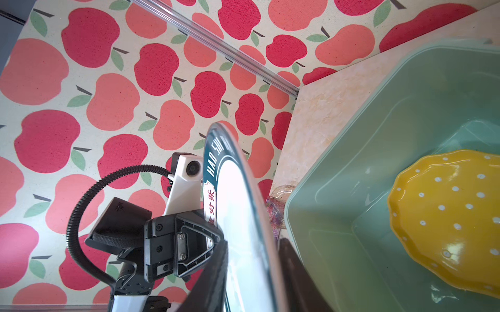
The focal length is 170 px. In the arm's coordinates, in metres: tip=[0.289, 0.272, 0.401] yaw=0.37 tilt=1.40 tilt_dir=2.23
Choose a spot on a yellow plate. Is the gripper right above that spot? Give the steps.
Yellow plate: at (443, 200)
Going straight down, the gripper lands at: (250, 248)
Gap right in the image: about 0.026 m
Gap up in the image: about 0.114 m
Image right, in the arm's axes = (cos(yaw), sin(yaw)) = (cos(0.37), sin(0.37)) = (0.932, 0.362)
Image up, in the arm's axes = (-sin(yaw), cos(yaw)) = (-0.362, 0.932)
Move = gap right * image right + gap up * image up = 0.026 * (0.932, 0.362) + 0.114 * (-0.362, 0.932) = (-0.017, 0.116) m
New position = tip + move = (0.289, 0.272) + (-0.017, 0.116) = (0.272, 0.388) m
Length of the move = sqrt((-0.017)^2 + 0.116^2) = 0.117 m
Lined up (within 0.02 m)? 0.117 >= 0.02, so no
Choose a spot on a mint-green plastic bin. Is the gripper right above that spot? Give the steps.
Mint-green plastic bin: at (431, 111)
Going straight down, the gripper lands at: (250, 248)
Gap right in the image: about 0.101 m
Gap up in the image: about 0.215 m
Image right, in the arm's axes = (cos(yaw), sin(yaw)) = (cos(0.37), sin(0.37)) = (0.932, 0.362)
Image up, in the arm's axes = (-sin(yaw), cos(yaw)) = (-0.362, 0.932)
Move = gap right * image right + gap up * image up = 0.101 * (0.932, 0.362) + 0.215 * (-0.362, 0.932) = (0.016, 0.237) m
New position = tip + move = (0.289, 0.272) + (0.016, 0.237) = (0.305, 0.509) m
Length of the move = sqrt(0.016^2 + 0.237^2) = 0.238 m
Lined up (within 0.02 m)? 0.238 >= 0.02, so no
